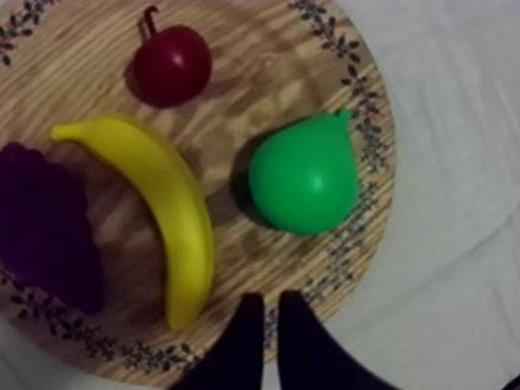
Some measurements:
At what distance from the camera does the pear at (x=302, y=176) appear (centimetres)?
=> about 26.0 cm
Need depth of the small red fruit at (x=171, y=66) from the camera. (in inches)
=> about 9.9 in
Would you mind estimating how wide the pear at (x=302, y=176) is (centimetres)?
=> about 6.6 cm
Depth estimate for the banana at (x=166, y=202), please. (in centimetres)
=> about 26.6 cm
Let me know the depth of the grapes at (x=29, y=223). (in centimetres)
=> about 23.2 cm
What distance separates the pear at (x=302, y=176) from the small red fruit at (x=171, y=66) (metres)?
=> about 0.101 m
